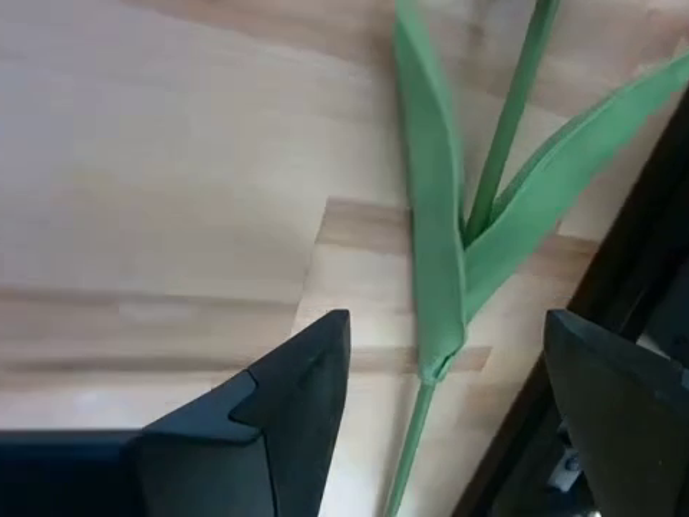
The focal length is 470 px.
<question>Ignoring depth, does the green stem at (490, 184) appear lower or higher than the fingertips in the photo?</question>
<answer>Higher.</answer>
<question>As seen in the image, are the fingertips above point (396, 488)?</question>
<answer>Yes.</answer>
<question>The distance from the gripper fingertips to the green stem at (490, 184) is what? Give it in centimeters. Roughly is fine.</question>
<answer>Roughly 4 cm.</answer>
